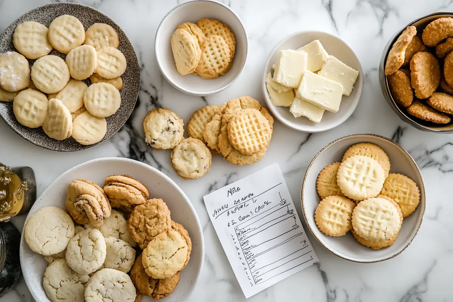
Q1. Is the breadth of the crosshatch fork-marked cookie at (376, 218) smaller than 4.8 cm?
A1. no

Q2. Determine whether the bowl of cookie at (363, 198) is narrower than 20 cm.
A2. yes

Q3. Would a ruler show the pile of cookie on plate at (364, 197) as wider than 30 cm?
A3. no

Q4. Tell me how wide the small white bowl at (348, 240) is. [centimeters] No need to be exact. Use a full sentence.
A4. To fit around the small white bowl at (348, 240), the fingers should spread 16 cm.

